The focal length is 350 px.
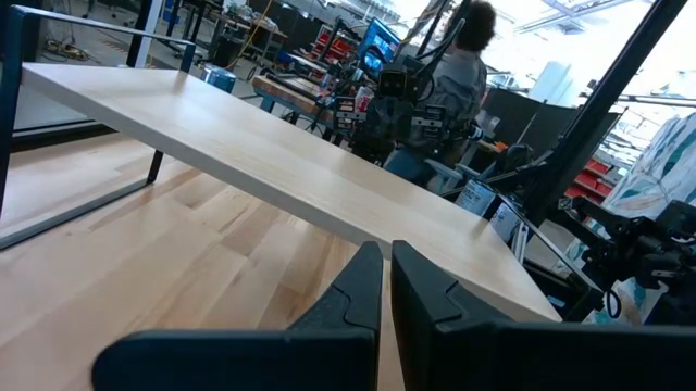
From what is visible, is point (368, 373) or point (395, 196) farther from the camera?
point (395, 196)

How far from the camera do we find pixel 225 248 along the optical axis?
1.323 ft

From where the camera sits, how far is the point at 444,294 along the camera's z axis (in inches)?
2.74

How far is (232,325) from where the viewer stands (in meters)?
0.309

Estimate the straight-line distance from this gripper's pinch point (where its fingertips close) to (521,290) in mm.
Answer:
196

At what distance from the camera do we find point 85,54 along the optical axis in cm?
347.6

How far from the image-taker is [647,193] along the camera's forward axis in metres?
2.258

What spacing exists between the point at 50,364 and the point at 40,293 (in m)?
0.064

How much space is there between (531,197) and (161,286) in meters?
0.700

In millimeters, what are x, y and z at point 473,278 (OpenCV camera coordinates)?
(84, 55, 240)

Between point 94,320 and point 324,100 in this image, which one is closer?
point 94,320

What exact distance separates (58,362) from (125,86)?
0.197 meters

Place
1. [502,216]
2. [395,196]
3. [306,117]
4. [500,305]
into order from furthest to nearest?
[306,117], [502,216], [395,196], [500,305]

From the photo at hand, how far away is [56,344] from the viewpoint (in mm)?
228

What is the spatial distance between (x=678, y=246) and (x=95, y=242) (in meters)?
0.864

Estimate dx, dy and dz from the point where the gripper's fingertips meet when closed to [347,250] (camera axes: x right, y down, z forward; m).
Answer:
(-0.014, 0.059, 0.421)

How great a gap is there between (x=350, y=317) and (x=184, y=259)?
1.122ft

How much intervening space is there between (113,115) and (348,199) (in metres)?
0.166

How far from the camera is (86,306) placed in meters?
0.262

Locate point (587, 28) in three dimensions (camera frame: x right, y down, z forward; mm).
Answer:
(2684, -1920, 3933)

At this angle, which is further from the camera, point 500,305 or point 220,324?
point 220,324

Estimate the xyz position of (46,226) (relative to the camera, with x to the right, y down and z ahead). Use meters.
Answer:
(-0.272, 0.025, 0.312)

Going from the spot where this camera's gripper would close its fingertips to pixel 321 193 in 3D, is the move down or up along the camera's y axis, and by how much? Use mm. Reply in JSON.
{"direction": "up", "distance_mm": 22}

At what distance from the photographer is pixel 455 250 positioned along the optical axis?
10.64 inches

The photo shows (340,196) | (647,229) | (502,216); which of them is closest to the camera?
(340,196)

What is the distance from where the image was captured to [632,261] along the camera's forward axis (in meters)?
0.675

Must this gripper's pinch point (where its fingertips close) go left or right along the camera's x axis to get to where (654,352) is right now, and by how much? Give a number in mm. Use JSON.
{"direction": "right", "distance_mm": 20}
